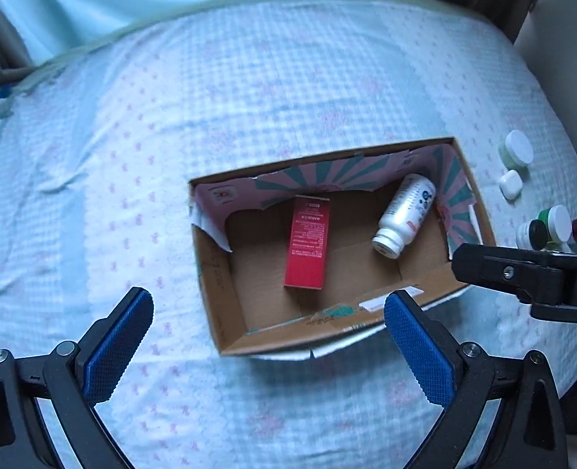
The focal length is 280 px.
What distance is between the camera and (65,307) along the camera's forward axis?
31.3 centimetres

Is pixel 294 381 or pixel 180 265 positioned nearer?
pixel 294 381

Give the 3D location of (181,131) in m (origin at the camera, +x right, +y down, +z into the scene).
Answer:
(-0.161, -0.156, 0.375)

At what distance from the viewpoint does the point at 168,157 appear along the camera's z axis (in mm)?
366

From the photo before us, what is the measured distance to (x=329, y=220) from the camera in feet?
1.151

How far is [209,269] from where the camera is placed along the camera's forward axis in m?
0.260

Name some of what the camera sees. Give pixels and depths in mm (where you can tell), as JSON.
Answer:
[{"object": "small white earbud case", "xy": [511, 184]}, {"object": "white lid", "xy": [518, 149]}, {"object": "open rectangular box", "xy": [225, 297], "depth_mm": 283}]

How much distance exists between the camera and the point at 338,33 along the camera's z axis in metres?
0.423

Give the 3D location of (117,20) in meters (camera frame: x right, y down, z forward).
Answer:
(-0.548, -0.685, 0.551)

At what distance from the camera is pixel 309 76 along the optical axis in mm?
399

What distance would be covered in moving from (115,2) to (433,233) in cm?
102.7

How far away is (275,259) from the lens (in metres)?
0.339

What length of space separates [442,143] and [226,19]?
0.474 m

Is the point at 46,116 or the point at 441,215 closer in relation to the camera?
the point at 441,215

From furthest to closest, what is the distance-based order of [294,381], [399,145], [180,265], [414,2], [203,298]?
[414,2]
[180,265]
[294,381]
[399,145]
[203,298]

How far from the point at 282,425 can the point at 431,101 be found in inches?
21.79

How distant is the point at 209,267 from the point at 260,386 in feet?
0.562

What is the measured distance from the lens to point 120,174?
1.177 feet
